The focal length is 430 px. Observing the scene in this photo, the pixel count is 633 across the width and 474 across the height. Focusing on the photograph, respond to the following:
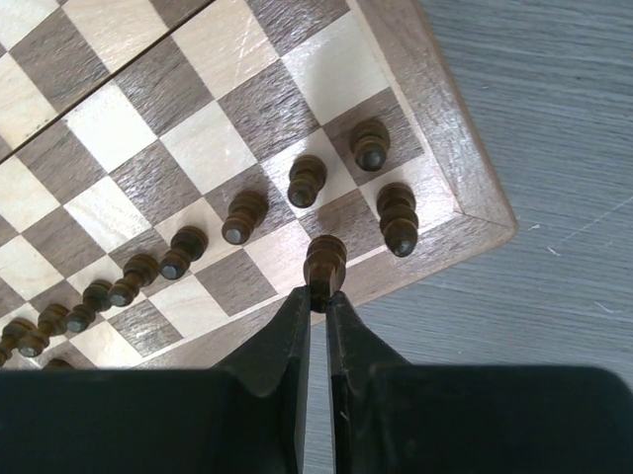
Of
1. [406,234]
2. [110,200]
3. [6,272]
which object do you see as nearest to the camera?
[406,234]

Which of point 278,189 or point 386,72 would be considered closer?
point 386,72

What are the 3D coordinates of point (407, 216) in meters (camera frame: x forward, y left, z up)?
(0.157, -0.034, 0.007)

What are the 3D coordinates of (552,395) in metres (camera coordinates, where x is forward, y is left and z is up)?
(0.031, -0.018, -0.012)

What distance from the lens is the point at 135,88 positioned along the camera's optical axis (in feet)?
0.559

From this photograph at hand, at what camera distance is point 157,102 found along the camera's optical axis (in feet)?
0.564

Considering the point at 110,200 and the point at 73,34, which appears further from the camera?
the point at 110,200

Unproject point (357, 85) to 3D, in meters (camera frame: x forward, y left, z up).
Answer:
(0.162, -0.016, 0.057)

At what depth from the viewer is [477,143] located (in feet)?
0.552

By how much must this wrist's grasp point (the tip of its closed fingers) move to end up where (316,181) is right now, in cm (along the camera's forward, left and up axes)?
(1.5, 0.0, 4.1)

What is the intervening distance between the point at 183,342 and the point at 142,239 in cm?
6.3

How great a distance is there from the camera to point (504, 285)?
8.85 inches

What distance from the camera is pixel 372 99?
0.538 feet

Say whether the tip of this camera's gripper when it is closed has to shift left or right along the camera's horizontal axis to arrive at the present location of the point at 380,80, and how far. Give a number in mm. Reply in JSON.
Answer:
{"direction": "right", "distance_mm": 24}

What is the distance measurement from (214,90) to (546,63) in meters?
0.136

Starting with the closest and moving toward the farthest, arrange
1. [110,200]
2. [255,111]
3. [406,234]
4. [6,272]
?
[406,234] → [255,111] → [110,200] → [6,272]

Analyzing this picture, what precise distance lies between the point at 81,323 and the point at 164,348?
0.050 meters

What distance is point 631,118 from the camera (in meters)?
0.181

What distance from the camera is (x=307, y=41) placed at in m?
0.157

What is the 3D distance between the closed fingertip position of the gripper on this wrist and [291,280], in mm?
58

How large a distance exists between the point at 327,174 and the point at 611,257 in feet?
0.499

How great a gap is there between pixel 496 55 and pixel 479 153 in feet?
0.142

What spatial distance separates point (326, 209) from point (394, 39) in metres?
0.072

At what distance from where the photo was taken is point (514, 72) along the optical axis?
17.8cm

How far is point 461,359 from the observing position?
25.1 centimetres

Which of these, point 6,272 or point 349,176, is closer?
point 349,176

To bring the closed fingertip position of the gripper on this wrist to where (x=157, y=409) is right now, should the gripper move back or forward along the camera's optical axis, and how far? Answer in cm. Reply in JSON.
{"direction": "back", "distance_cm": 11.8}
